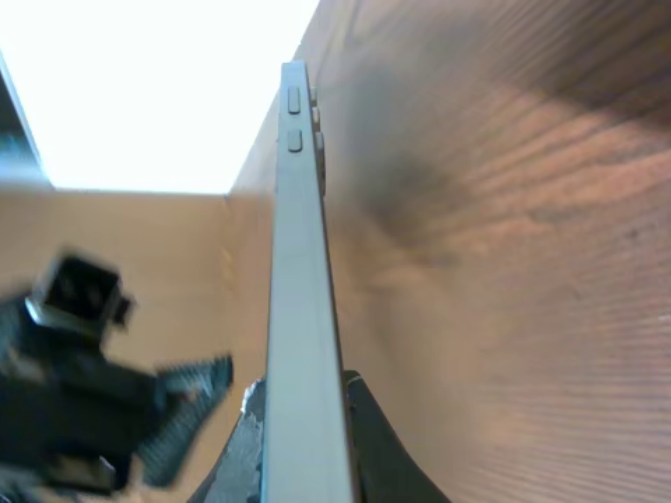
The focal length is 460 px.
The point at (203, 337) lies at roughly eighty-seven centimetres from the camera.
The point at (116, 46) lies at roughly fifty-three centimetres from the camera.
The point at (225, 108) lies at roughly sixty-seven centimetres from the camera.
